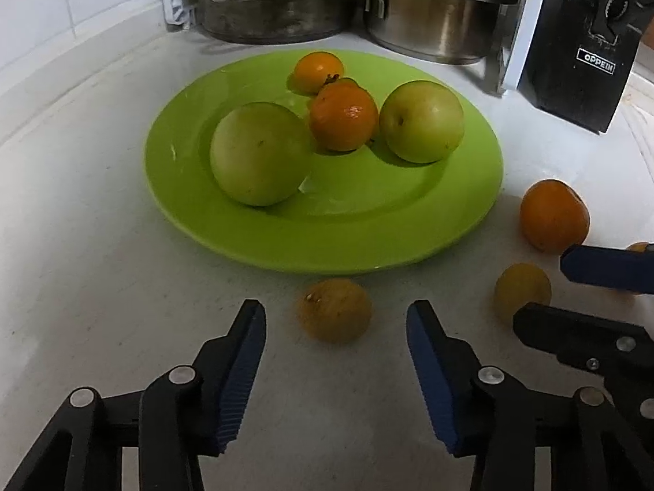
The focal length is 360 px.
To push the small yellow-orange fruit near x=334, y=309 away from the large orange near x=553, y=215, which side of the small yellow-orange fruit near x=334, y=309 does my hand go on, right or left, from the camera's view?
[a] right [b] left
a
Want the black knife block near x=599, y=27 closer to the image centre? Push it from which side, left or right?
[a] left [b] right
b
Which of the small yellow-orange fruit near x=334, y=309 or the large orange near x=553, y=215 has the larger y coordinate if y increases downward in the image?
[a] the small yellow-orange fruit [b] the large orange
a
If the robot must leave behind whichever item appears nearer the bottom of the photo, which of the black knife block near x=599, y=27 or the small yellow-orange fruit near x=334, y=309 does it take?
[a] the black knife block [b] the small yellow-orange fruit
a
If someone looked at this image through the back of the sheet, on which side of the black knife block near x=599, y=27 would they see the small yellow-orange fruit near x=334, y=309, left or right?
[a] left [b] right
b
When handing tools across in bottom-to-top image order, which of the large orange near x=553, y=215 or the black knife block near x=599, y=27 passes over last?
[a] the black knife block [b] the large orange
a
